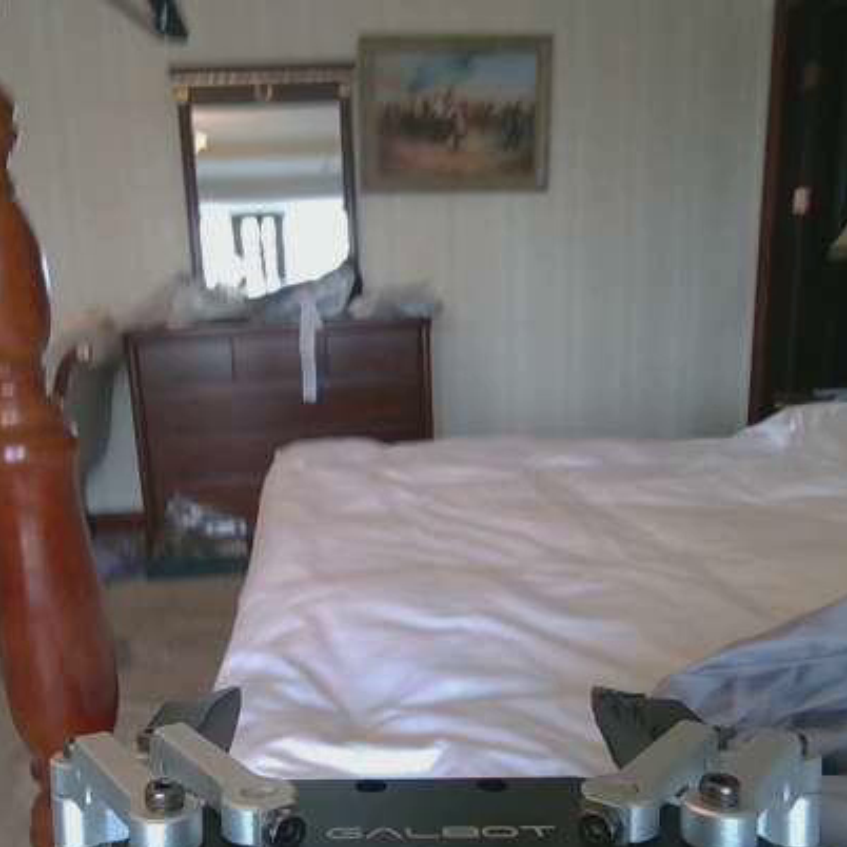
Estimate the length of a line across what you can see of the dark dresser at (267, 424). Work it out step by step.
Real size ≈ 115.3 cm
Edge pixels: (138, 438), (431, 407)
Apparent size = √((431 − 138)² + (438 − 407)²) = 295 px
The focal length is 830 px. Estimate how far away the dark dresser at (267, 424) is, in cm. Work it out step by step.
Distance = focal length × real size / apparent size = 830 × 115.3 / 295 = 324.4 cm
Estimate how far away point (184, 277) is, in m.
3.22
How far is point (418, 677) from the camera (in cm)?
69.0
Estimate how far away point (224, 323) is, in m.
3.21
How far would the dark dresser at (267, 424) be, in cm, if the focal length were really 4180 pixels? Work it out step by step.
Distance = focal length × real size / apparent size = 4180 × 115.3 / 295 = 1633.7 cm
